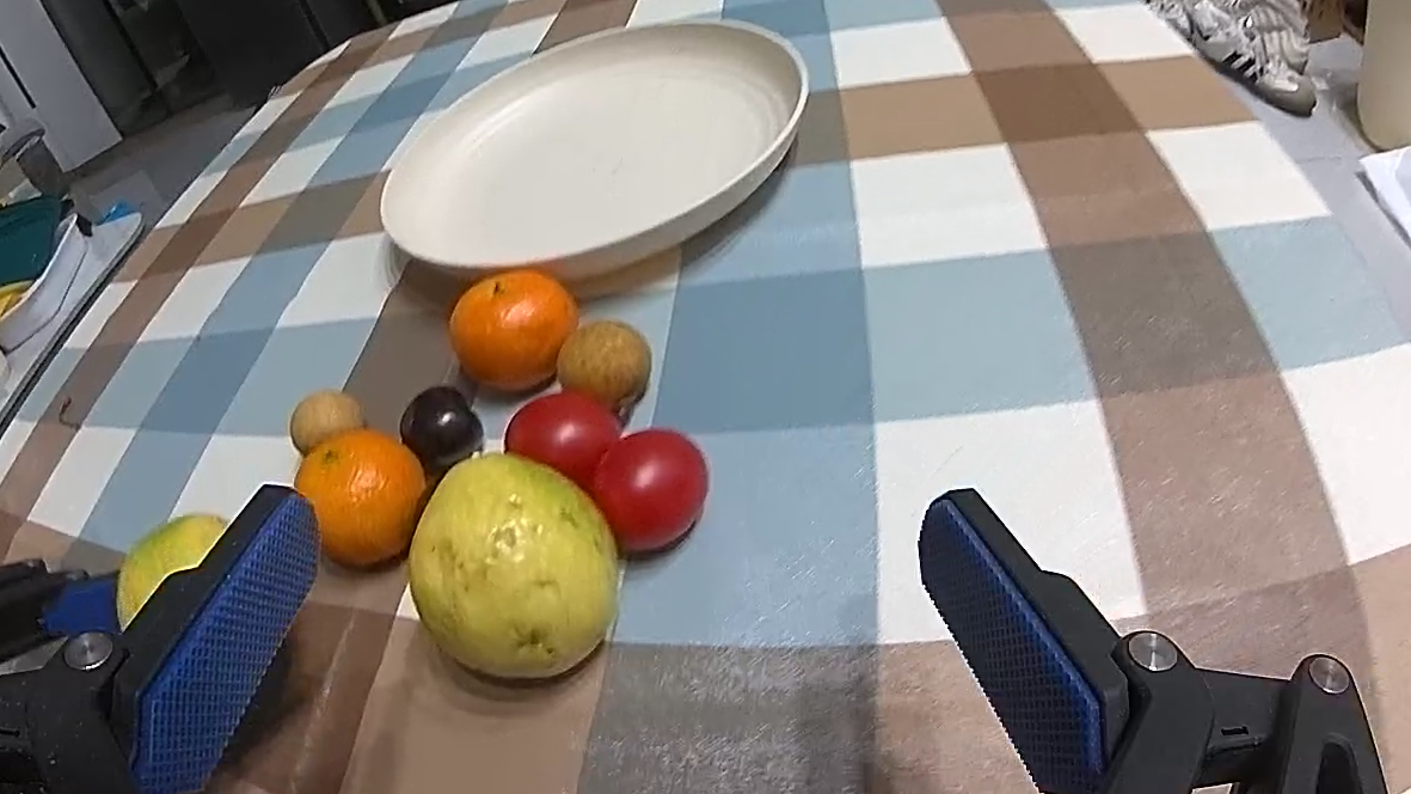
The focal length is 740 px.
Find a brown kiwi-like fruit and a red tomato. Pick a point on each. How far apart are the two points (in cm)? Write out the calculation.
Brown kiwi-like fruit: at (607, 358), depth ≈ 20.8 cm
Red tomato: at (646, 487), depth ≈ 16.9 cm
Difference across the image ≈ 2.9 cm
Depth difference = 20.8 - 16.9 = 3.9 cm
Total distance = √(difference across the image² + depth difference²) = √(2.9² + 3.9²) = 4.9 cm
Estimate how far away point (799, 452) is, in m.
0.193
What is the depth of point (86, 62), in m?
2.623
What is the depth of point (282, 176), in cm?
47.7
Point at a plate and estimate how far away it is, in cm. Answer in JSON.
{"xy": [600, 152], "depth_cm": 34.1}
